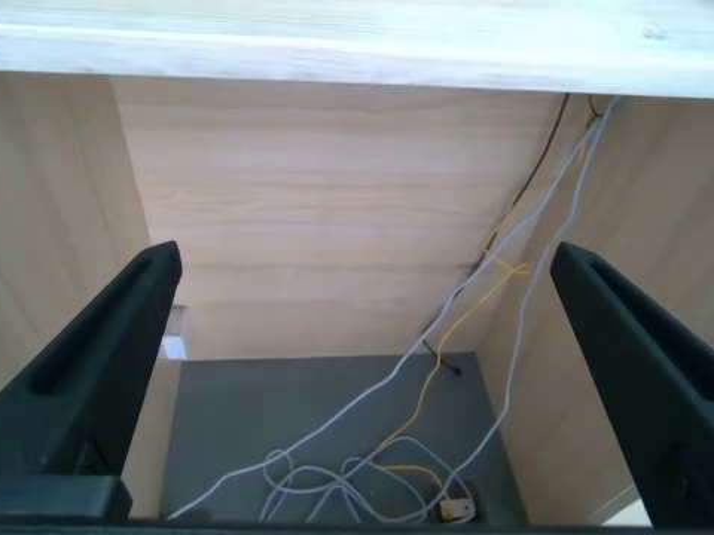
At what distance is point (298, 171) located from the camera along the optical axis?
78.1 centimetres

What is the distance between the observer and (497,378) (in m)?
1.098

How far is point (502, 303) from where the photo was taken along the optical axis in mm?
1066

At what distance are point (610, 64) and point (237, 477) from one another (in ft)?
3.165

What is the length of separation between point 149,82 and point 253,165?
18.5 centimetres

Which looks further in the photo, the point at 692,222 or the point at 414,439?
the point at 414,439

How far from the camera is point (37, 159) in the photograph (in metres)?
0.463

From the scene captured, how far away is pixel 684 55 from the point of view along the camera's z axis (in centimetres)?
23.7

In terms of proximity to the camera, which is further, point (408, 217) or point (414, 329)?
point (414, 329)

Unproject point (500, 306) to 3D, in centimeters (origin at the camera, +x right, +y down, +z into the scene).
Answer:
(30.9, 8.9, 107.3)

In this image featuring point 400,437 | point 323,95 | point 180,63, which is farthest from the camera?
point 400,437

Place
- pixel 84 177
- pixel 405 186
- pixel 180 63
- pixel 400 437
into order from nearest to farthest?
pixel 180 63
pixel 84 177
pixel 405 186
pixel 400 437

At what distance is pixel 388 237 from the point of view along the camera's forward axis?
2.977ft

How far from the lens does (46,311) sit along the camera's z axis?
474 millimetres

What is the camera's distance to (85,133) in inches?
22.52

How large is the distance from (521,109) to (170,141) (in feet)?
1.726

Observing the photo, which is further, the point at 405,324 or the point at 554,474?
the point at 405,324

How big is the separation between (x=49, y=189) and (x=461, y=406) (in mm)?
923

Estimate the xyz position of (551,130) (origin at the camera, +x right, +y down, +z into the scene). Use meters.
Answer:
(0.302, -0.213, 0.785)

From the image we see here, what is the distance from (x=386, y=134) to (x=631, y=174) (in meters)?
0.352

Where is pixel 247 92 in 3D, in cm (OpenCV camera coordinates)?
(-15.3, -24.1, 67.8)

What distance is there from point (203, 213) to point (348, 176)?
253 mm

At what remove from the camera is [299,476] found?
3.203 feet
